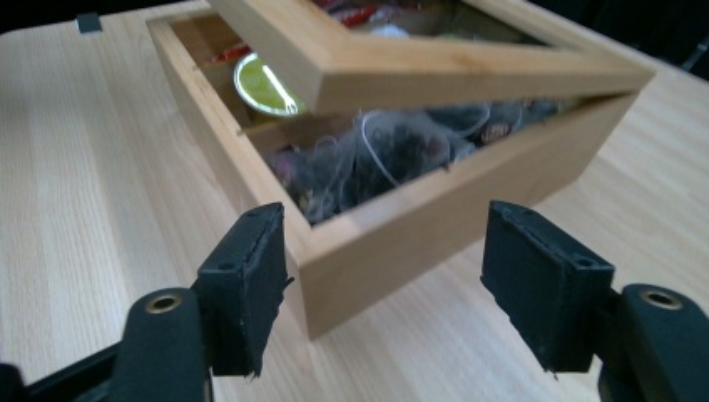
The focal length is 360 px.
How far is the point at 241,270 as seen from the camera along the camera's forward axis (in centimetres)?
6.8

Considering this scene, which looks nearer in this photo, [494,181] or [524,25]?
[494,181]

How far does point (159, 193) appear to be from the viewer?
0.243 metres

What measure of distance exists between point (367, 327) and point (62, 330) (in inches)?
6.06

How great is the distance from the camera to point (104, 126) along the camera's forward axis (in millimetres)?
286

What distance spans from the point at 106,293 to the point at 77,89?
8.64 inches

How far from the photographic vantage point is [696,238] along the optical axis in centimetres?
23.9

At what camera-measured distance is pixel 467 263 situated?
21.7 cm

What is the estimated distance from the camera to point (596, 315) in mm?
68

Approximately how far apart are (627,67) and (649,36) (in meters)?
2.123

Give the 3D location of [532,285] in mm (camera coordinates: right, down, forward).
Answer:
(38, 18, 78)

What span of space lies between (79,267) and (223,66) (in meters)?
0.142

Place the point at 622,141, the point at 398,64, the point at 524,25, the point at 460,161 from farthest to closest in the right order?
the point at 622,141 → the point at 524,25 → the point at 460,161 → the point at 398,64

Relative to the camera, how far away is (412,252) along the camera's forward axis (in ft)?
0.588

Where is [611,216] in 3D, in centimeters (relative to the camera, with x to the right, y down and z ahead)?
(17.7, 1.1, 24.8)

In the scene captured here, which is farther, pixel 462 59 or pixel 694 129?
pixel 694 129

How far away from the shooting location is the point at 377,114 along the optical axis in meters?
0.175
